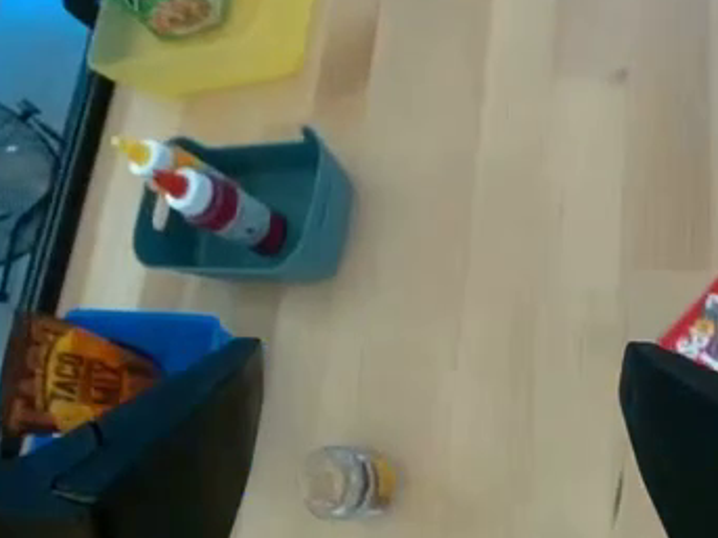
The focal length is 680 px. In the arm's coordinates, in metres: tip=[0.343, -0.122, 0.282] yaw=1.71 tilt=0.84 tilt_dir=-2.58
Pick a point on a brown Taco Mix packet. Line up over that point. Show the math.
Brown Taco Mix packet: pixel (74, 373)
Going straight down, the gripper lands at: (630, 482)
Error right in the picture ≈ -0.343 m
Error up in the picture ≈ 0.077 m
Picture right, in the arm's axes = (cos(yaw), sin(yaw)) = (cos(1.71), sin(1.71)) = (-0.139, 0.990)
Picture up, in the arm's axes = (-sin(yaw), cos(yaw)) = (-0.990, -0.139)
Move = error right · picture right + error up · picture up = -0.343 · (-0.139, 0.990) + 0.077 · (-0.990, -0.139) = (-0.029, -0.350) m
Target = tip + move = (0.343, -0.122) + (-0.029, -0.350) = (0.314, -0.472) m
Length of the move = √((-0.029)² + (-0.350)²) = 0.351 m
Lined up before moving (within 0.02 m)? 0.351 ≥ 0.02, so no
